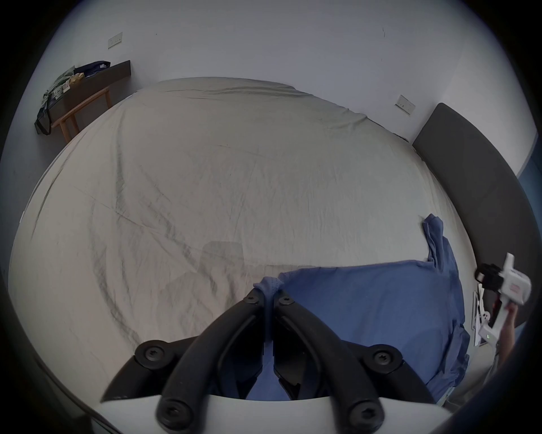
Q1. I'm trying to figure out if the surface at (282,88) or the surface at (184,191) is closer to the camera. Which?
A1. The surface at (184,191)

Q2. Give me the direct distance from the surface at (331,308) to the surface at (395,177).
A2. ~48.9 cm

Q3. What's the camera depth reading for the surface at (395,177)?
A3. ~42.5 cm

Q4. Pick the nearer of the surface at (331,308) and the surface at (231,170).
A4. The surface at (331,308)

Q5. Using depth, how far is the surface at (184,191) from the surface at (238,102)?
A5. ~44.6 cm

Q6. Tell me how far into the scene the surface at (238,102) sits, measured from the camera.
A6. ~47.5 cm

